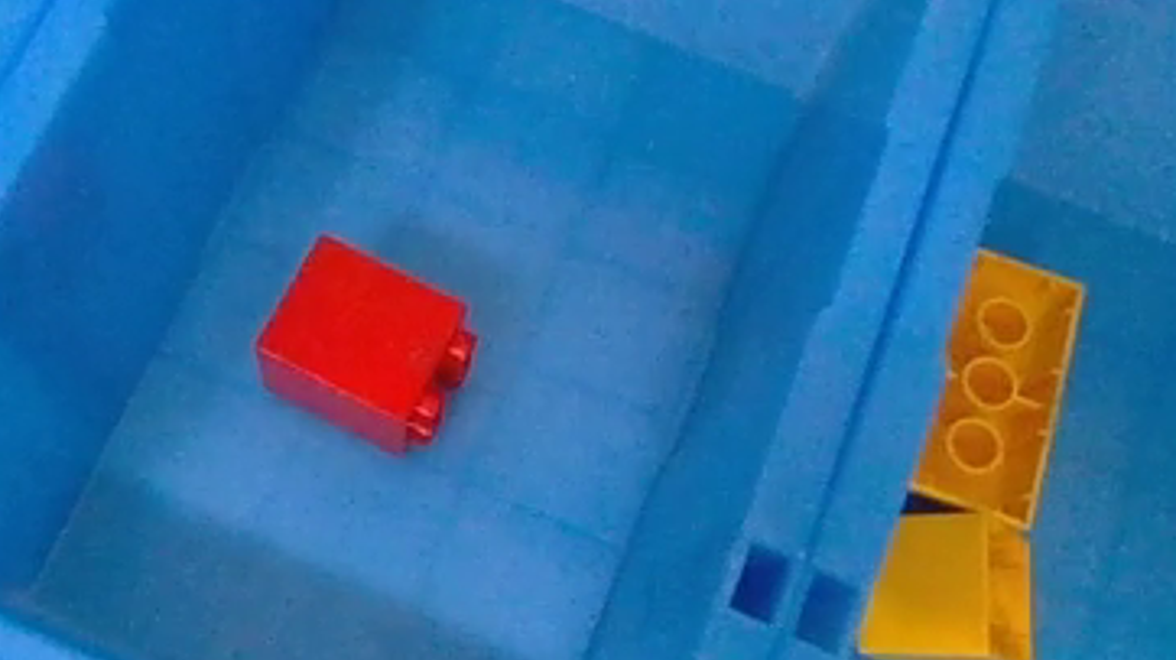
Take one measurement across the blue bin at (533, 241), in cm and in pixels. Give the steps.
True size ≈ 15.1 cm
Opposite edges: (47, 16), (858, 392)
Size in pixels = √((858 - 47)² + (392 - 16)²) = 894 px
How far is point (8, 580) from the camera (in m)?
0.28
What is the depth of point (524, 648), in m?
0.30
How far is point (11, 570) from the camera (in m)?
0.28
